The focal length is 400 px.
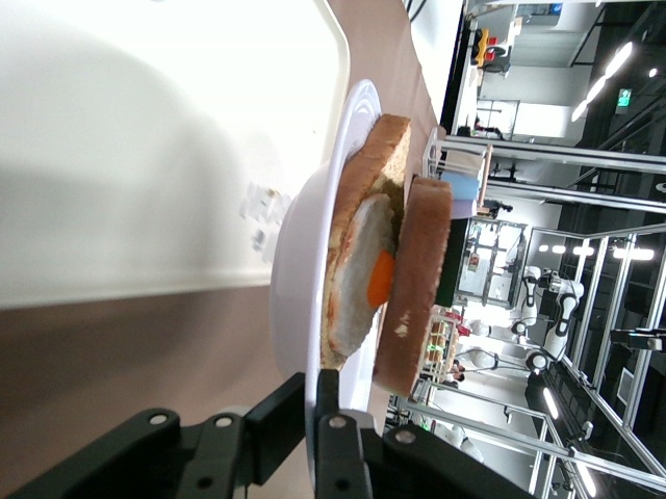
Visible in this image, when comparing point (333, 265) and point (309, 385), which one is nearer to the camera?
point (309, 385)

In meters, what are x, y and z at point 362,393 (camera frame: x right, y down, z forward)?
(0.017, 0.090, 0.260)

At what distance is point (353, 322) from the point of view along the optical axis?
0.185 m

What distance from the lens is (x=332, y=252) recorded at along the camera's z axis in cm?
15.7

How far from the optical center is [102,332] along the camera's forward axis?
22.0cm

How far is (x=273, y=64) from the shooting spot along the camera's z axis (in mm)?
326

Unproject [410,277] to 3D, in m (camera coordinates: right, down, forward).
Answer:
(0.029, 0.009, 0.156)

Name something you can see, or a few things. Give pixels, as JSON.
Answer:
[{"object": "plate", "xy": [312, 239]}]

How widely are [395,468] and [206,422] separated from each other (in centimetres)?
5.5

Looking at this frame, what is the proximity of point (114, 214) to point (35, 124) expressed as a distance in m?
0.056

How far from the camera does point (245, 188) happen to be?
321mm

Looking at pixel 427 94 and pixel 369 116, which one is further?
pixel 427 94

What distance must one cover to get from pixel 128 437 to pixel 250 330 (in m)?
0.273

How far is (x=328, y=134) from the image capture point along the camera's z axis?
1.510 ft

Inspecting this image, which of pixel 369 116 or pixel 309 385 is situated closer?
pixel 309 385

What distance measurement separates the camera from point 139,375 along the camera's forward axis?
0.831ft

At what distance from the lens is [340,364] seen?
0.618 feet

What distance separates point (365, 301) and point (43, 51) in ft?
0.564
